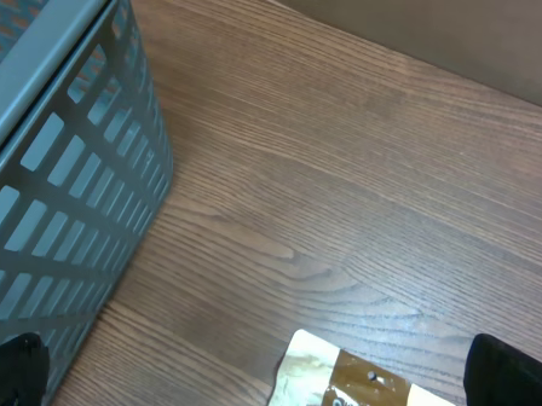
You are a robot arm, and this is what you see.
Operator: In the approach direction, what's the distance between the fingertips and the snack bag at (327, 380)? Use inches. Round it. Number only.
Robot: 7
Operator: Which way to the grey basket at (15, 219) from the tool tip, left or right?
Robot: left
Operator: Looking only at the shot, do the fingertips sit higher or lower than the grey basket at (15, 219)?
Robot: lower
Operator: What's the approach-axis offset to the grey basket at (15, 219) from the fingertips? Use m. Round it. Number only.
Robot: 0.09
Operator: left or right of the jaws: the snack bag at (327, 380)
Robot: right
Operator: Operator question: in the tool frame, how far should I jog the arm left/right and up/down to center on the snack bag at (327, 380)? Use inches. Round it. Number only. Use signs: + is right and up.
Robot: [3, -8]
